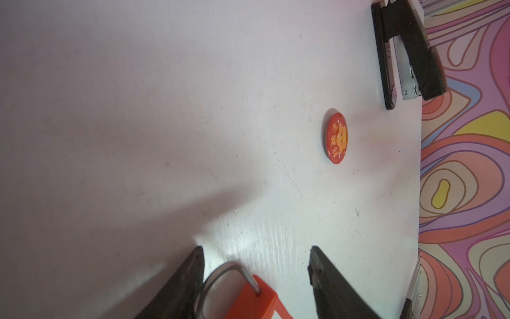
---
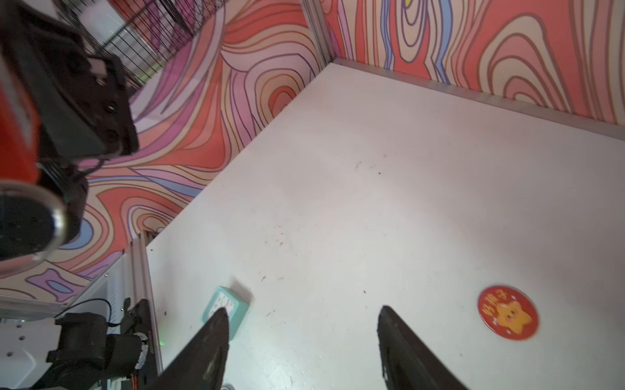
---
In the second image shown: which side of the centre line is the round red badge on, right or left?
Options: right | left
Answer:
right
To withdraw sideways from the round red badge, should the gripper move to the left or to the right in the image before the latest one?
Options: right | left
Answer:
left
